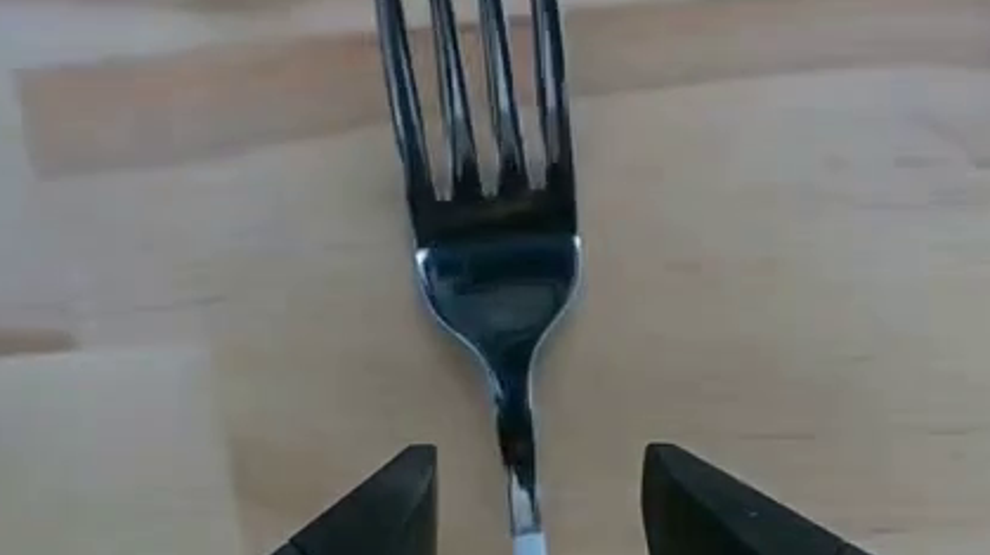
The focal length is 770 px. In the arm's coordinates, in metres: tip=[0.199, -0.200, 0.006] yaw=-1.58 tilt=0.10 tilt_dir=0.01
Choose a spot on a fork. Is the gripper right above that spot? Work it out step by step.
Fork: pixel (495, 272)
Going straight down, the gripper lands at: (540, 432)
Error right in the picture ≈ -0.008 m
Error up in the picture ≈ 0.028 m
Picture right, in the arm's axes = (cos(yaw), sin(yaw)) = (cos(-1.58), sin(-1.58)) = (-0.009, -1.000)
Picture up, in the arm's axes = (-sin(yaw), cos(yaw)) = (1.000, -0.009)
Move = error right × picture right + error up × picture up = -0.008 × (-0.009, -1.000) + 0.028 × (1.000, -0.009) = (0.028, 0.008) m
New position = tip + move = (0.199, -0.200) + (0.028, 0.008) = (0.227, -0.192) m
Length of the move = √(0.028² + 0.008²) = 0.029 m
Lined up (within 0.02 m)? 0.029 ≥ 0.02, so no
